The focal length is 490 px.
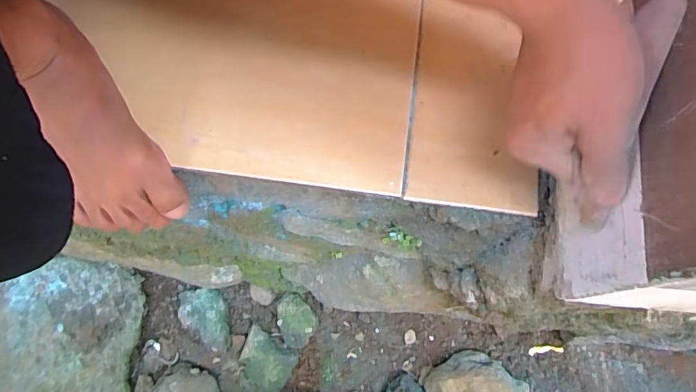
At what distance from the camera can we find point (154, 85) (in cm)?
41.1

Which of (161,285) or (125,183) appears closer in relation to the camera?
(125,183)

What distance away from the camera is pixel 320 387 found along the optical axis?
0.764 meters

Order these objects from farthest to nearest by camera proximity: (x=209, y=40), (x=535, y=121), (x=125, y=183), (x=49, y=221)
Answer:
(x=209, y=40)
(x=125, y=183)
(x=535, y=121)
(x=49, y=221)

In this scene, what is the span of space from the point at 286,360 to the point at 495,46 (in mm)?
557

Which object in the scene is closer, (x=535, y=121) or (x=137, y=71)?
(x=535, y=121)

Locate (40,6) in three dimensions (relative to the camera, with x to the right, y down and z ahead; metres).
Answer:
(-0.220, -0.135, 0.347)

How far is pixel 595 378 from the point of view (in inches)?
29.94

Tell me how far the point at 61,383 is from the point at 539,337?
28.46 inches

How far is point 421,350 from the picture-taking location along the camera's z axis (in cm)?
76.8

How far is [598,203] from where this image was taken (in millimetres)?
295

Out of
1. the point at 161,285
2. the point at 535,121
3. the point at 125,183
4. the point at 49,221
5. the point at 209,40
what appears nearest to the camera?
the point at 49,221

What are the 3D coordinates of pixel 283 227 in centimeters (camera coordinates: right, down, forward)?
(-6.7, 3.3, 50.5)

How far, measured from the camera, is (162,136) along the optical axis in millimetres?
399

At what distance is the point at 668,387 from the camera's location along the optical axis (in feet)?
2.539

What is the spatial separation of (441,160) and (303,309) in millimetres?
420

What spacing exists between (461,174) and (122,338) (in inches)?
23.20

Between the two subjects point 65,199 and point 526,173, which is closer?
point 65,199

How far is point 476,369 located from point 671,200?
518 mm

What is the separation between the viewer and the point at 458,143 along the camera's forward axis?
16.34 inches

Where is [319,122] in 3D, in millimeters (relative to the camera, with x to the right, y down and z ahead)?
(-24, -62, 411)

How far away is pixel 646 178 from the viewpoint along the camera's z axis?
0.275 meters

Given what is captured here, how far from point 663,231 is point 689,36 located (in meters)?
0.101
